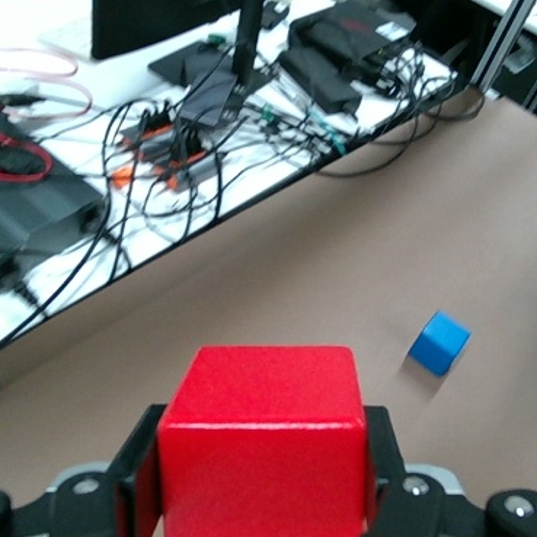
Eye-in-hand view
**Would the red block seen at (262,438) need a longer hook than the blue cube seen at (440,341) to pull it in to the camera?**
no

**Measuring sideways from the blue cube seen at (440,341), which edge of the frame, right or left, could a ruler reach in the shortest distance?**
right

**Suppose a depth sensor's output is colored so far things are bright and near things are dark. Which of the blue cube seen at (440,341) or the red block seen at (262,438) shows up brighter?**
the blue cube

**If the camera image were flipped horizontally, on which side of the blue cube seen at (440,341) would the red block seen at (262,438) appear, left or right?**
right

